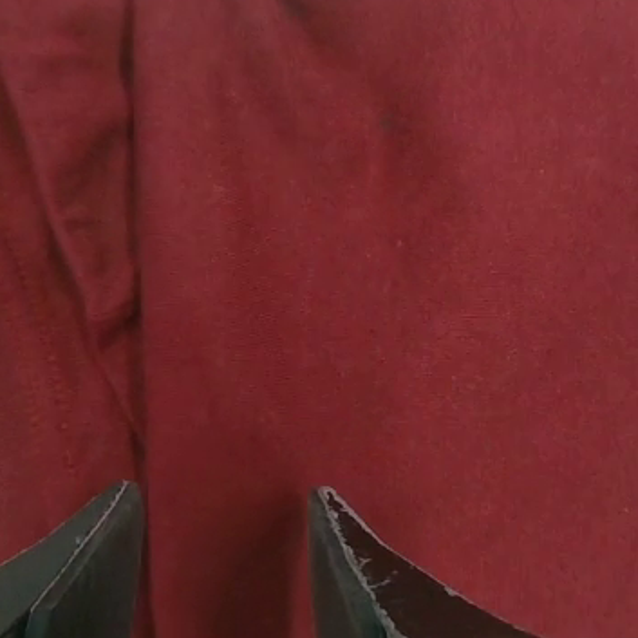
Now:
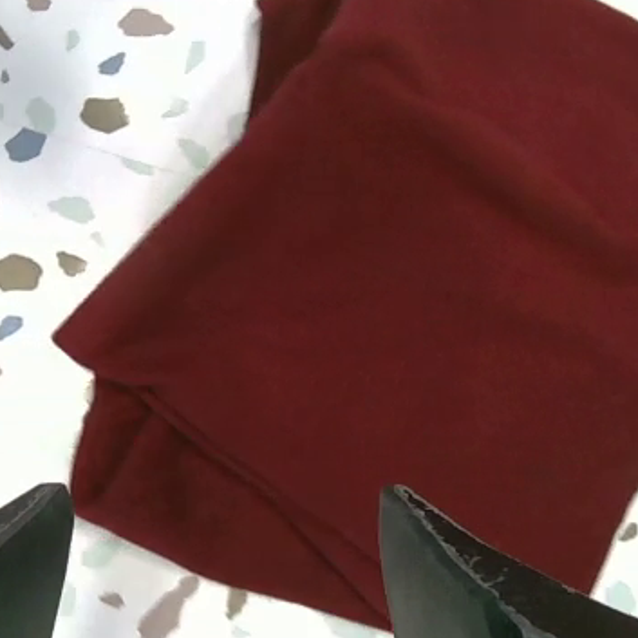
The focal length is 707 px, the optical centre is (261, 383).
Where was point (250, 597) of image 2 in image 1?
out of view
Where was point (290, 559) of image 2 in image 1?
out of view
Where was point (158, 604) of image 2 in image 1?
out of view
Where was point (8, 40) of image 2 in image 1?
out of view
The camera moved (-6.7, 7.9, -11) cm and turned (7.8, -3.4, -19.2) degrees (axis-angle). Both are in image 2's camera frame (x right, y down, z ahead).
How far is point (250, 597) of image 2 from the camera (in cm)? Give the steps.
In image 1: out of view, so can't triangulate
Estimated depth ≈ 27.0 cm
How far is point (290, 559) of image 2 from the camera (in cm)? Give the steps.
In image 1: out of view, so can't triangulate
Estimated depth ≈ 26.6 cm
